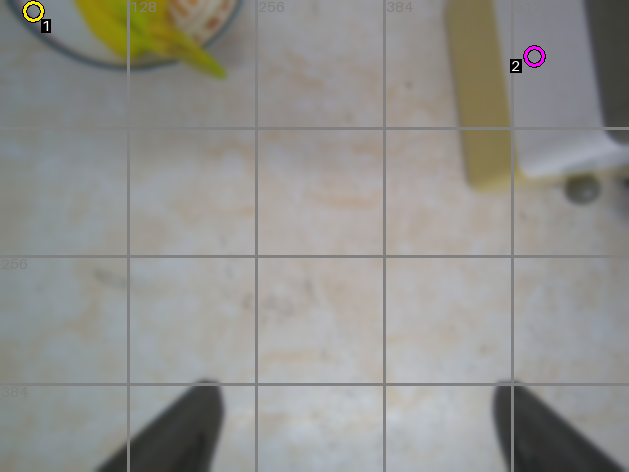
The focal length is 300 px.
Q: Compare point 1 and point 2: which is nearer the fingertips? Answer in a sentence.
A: I'd say point 2.
